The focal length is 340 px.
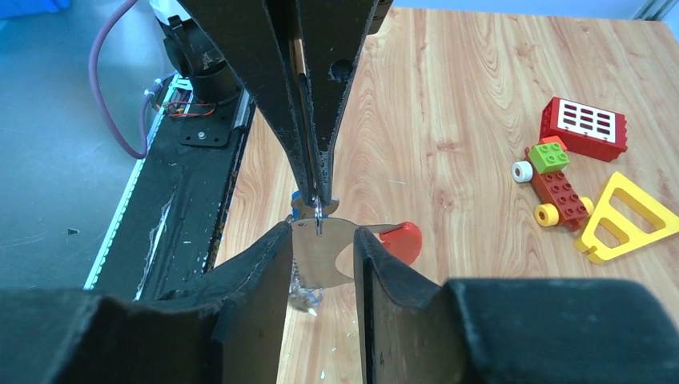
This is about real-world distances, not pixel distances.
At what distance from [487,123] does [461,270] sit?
0.234m

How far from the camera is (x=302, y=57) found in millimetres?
111

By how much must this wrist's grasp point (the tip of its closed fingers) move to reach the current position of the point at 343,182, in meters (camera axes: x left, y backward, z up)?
(-0.016, -0.307, 0.029)

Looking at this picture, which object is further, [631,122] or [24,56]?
[24,56]

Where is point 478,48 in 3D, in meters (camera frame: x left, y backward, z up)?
(-0.246, -0.590, 0.245)

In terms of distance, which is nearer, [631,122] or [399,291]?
[399,291]

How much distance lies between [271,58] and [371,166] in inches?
14.67

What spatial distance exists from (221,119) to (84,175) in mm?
194

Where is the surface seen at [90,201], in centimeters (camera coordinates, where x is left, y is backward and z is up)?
(31.5, -43.6, -1.4)

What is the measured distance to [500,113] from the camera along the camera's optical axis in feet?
1.697

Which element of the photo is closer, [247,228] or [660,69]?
[247,228]

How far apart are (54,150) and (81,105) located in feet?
0.276

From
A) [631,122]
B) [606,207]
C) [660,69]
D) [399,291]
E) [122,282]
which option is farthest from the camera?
[660,69]

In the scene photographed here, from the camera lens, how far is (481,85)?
0.546 m

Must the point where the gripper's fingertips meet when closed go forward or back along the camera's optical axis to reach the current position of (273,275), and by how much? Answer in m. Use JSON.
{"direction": "back", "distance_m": 0.047}

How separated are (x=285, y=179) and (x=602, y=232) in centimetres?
40.4

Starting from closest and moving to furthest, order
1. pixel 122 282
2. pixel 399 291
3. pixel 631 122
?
pixel 399 291
pixel 122 282
pixel 631 122

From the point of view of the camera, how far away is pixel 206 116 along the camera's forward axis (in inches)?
19.70

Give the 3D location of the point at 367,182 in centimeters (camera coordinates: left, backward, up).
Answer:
(-4.2, -45.6, 1.1)

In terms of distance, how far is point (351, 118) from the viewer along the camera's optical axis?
1.673 feet

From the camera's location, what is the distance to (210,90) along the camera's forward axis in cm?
48.4

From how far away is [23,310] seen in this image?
0.107ft

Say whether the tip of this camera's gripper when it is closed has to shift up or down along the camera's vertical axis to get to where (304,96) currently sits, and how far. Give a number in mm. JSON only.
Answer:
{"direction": "up", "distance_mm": 51}

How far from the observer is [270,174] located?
0.461 m

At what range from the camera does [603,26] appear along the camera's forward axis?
624mm

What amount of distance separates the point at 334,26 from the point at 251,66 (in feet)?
0.094

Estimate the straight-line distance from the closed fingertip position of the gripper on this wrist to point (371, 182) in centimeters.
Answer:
31.2
